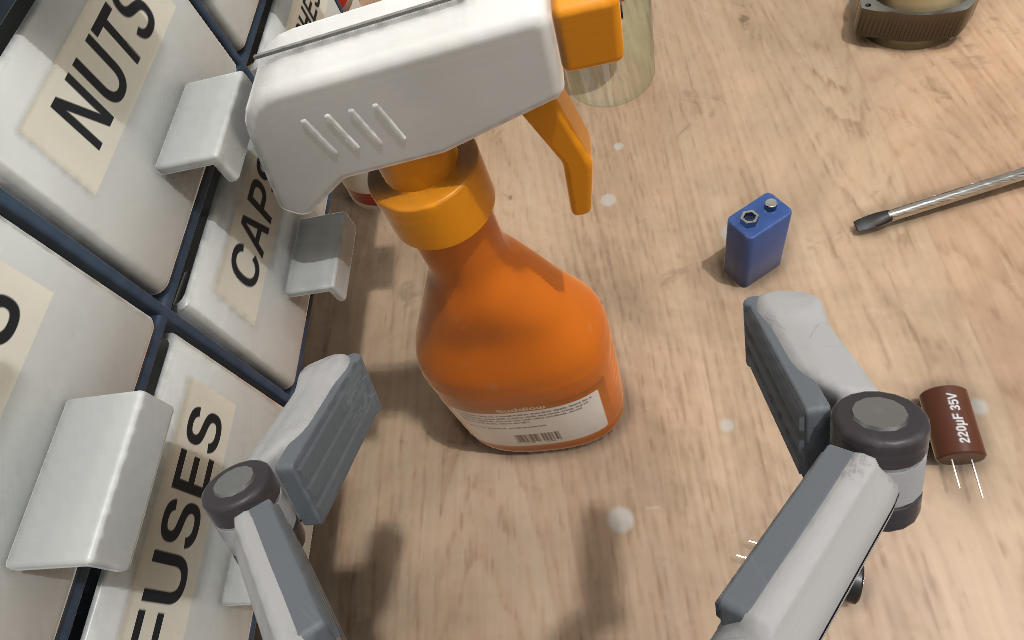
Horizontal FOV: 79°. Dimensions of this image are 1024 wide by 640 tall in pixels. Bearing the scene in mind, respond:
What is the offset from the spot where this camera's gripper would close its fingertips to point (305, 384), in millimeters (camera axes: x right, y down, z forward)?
(-50, 3, 0)

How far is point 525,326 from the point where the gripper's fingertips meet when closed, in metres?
0.09

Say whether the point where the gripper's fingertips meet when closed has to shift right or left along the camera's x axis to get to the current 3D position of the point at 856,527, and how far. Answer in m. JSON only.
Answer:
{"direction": "right", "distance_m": 0.035}

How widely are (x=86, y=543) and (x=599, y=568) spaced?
0.22 metres

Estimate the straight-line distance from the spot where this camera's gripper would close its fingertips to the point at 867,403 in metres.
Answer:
0.06

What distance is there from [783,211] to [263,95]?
244 mm

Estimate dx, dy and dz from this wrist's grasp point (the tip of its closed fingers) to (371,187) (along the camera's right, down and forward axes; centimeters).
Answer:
(-4.6, -4.7, 4.5)

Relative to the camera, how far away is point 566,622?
27.3cm

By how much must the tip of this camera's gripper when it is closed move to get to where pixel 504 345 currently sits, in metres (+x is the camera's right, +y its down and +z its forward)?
(-0.010, -0.001, 0.098)

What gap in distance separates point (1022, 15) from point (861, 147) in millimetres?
139

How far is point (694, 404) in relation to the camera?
12.09 inches

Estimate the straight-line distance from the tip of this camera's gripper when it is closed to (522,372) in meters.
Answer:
0.11

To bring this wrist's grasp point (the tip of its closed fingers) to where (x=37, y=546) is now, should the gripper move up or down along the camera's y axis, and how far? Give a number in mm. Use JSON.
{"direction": "down", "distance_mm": 27}

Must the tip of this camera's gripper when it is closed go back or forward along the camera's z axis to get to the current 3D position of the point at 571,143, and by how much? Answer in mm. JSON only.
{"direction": "forward", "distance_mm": 30}

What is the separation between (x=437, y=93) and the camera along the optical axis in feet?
0.46

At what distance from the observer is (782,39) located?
0.41 m

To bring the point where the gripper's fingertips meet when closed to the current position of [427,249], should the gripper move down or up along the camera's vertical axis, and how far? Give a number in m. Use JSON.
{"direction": "up", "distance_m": 0.031}

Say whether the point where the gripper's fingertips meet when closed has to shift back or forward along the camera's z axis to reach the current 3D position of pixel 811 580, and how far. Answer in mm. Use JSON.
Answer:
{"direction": "back", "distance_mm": 59}

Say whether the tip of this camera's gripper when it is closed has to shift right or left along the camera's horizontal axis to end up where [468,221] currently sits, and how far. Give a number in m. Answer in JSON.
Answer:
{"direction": "left", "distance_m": 0.019}

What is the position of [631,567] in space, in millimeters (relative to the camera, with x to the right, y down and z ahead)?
(53, 110, 278)
